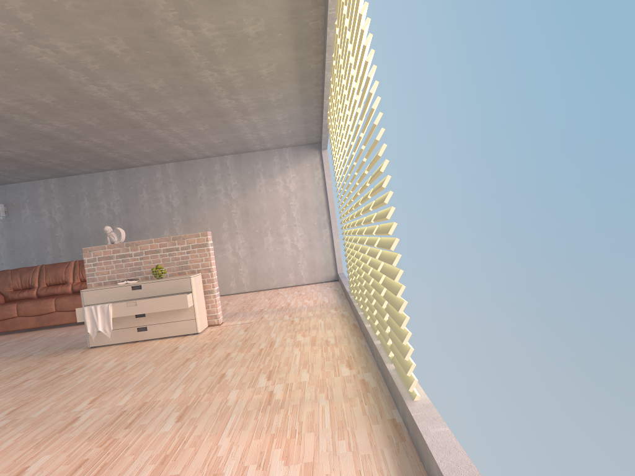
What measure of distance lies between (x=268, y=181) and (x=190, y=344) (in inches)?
199

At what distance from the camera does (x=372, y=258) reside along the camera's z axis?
11.0 ft

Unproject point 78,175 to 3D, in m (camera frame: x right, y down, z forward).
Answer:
(-4.24, -1.12, 9.76)

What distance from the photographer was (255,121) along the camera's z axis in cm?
732

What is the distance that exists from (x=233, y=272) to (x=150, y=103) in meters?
4.46

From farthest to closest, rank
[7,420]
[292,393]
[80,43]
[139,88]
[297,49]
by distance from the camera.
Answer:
[139,88] > [297,49] > [80,43] > [7,420] > [292,393]

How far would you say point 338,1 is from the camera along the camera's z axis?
3.16 metres

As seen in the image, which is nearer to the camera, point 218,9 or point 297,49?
point 218,9

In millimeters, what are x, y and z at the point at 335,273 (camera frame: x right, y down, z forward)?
(314, 623, 9780)

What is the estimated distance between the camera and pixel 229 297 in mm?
9297

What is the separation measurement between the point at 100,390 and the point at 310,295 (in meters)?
4.42

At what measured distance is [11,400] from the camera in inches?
150

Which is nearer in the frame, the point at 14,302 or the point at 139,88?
the point at 139,88

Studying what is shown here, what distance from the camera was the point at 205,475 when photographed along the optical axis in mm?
2108

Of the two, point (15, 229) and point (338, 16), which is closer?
point (338, 16)

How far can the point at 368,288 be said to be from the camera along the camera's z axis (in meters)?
3.75

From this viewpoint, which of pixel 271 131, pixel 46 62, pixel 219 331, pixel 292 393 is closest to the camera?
pixel 292 393

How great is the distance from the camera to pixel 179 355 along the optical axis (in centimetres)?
466

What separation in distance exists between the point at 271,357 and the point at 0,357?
3542mm

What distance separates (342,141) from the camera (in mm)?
4566

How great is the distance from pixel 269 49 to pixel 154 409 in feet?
10.00

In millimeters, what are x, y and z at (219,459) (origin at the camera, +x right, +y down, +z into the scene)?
(-402, 907, 2250)

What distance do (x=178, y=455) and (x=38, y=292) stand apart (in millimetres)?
7329
